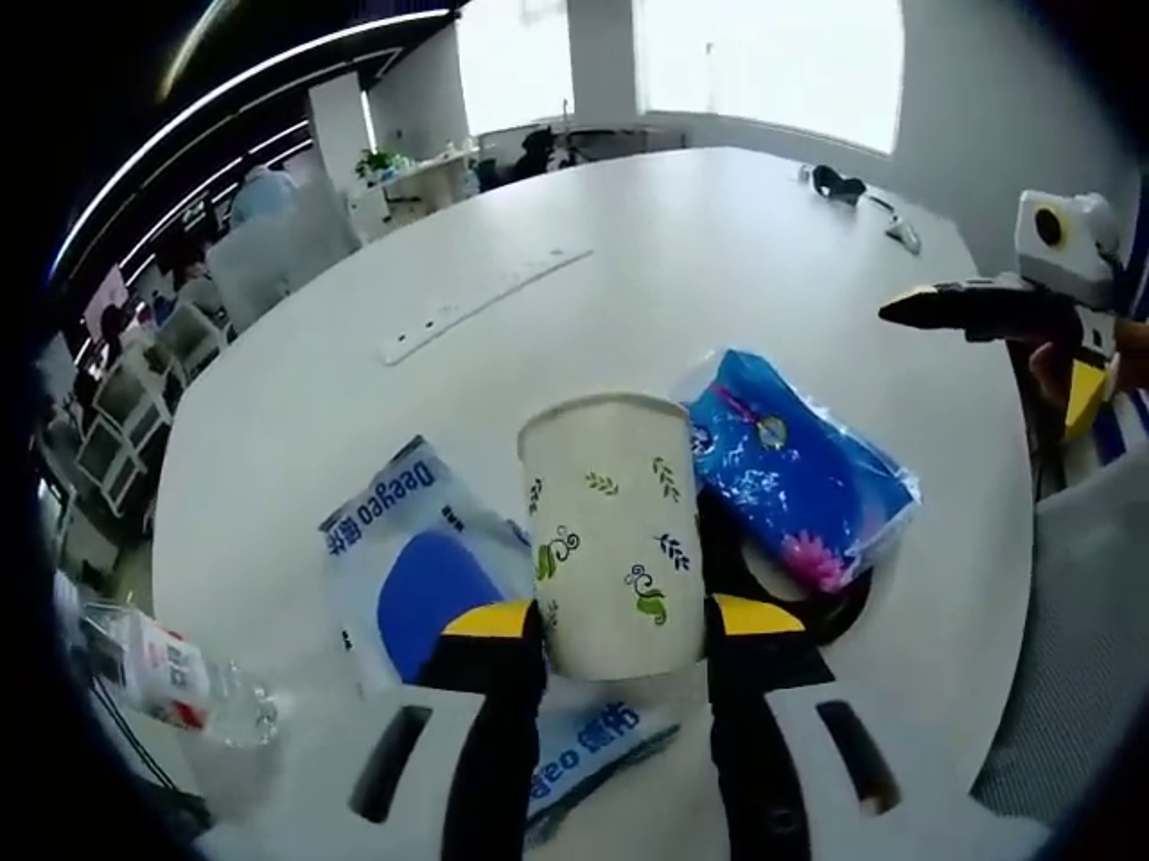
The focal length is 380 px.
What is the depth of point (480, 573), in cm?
18.2
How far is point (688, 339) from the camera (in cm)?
30.9
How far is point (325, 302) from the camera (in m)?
0.473
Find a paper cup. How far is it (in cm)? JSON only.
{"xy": [607, 530], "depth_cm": 10.0}
